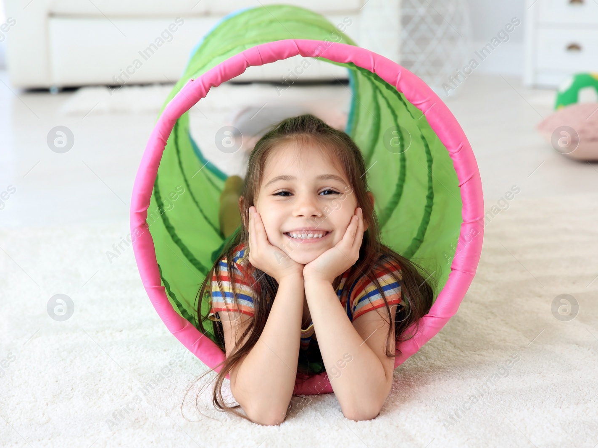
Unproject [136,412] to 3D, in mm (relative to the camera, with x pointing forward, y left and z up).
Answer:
(909, 245, -285)

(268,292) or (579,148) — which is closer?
(268,292)

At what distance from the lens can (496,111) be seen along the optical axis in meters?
3.19

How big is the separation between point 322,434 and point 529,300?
621 millimetres

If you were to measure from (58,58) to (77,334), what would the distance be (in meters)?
2.94

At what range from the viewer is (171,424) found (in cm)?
88

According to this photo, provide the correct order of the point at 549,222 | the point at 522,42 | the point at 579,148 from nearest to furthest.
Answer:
the point at 549,222 → the point at 579,148 → the point at 522,42

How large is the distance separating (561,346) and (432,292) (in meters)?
0.26

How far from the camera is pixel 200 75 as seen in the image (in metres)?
0.96

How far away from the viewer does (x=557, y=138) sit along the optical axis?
2359 mm

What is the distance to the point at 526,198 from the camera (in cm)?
188

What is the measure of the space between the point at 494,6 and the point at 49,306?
3.94 metres

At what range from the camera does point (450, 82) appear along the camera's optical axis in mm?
3950

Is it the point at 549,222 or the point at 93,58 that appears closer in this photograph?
the point at 549,222

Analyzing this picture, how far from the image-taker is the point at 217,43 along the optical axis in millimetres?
1368

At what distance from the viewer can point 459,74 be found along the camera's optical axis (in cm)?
419

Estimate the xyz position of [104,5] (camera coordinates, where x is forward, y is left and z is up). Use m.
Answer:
(3.57, 1.15, 1.30)

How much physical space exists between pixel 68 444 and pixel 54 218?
1.07 metres

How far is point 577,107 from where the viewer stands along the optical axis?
7.78 ft

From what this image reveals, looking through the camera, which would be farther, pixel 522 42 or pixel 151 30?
pixel 522 42

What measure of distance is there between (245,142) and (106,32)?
5.99 feet

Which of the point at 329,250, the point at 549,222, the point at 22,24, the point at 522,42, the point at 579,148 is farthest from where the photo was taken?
the point at 522,42

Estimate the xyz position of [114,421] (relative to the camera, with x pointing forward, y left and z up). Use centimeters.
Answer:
(89, 27, -29)
